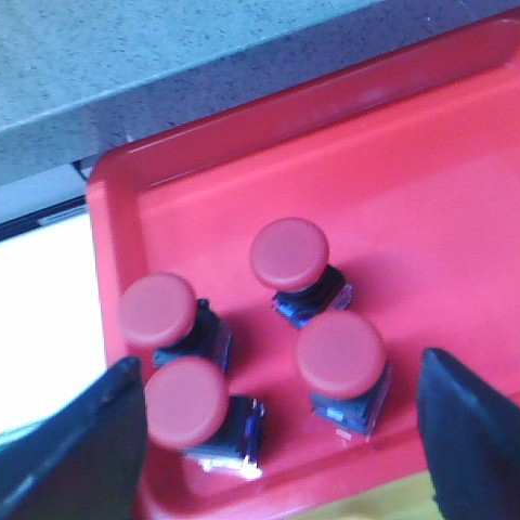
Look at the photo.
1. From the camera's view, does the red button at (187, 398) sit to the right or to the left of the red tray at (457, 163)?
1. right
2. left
2
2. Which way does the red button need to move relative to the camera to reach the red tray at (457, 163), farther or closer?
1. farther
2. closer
1
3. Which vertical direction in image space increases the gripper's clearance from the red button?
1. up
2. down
1
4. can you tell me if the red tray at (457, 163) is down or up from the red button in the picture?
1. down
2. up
2
